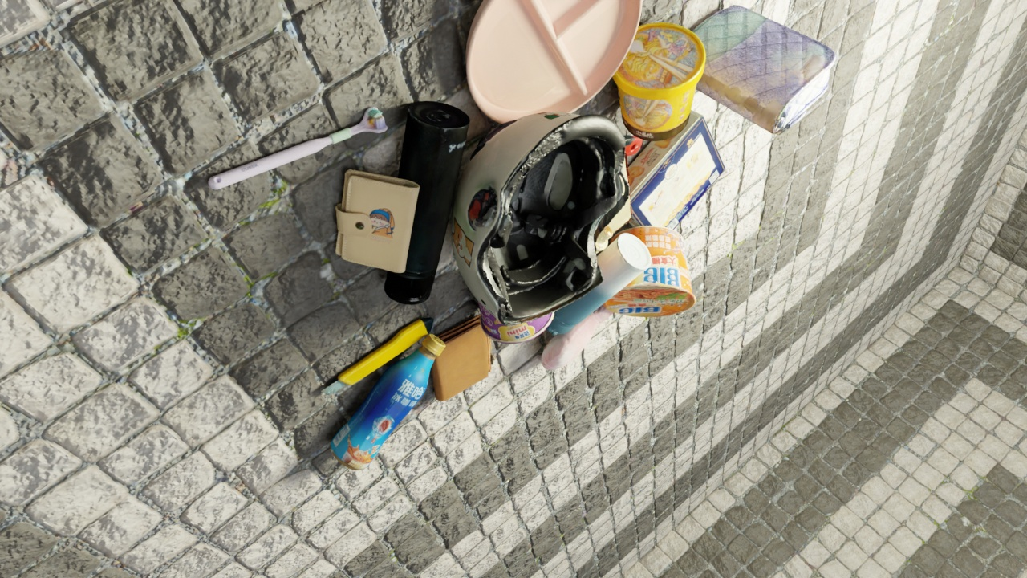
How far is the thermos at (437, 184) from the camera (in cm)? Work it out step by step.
Opposite edges: (440, 102), (407, 304)
Actual size across the view ≈ 24.1 cm
Apparent size = √((440 − 407)² + (304 − 102)²) = 205 px
Focal length ≈ 740 px
Distance from the camera = focal length × actual size / apparent size = 740 × 24.1 / 205 = 87.0 cm
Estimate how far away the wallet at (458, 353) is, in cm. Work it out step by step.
Opposite edges: (479, 316), (438, 400)
Actual size across the view ≈ 14.2 cm
Apparent size = √((479 − 438)² + (400 − 316)²) = 93 px
Distance from the camera = focal length × actual size / apparent size = 740 × 14.2 / 93 = 113.0 cm
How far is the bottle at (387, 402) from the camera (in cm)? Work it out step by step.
Opposite edges: (440, 339), (341, 463)
Actual size across the view ≈ 22.5 cm
Apparent size = √((440 − 341)² + (463 − 339)²) = 159 px
Distance from the camera = focal length × actual size / apparent size = 740 × 22.5 / 159 = 104.7 cm
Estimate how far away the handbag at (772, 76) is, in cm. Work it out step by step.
Opposite edges: (693, 28), (826, 90)
Actual size across the view ≈ 20.2 cm
Apparent size = √((826 − 693)² + (90 − 28)²) = 147 px
Distance from the camera = focal length × actual size / apparent size = 740 × 20.2 / 147 = 101.7 cm
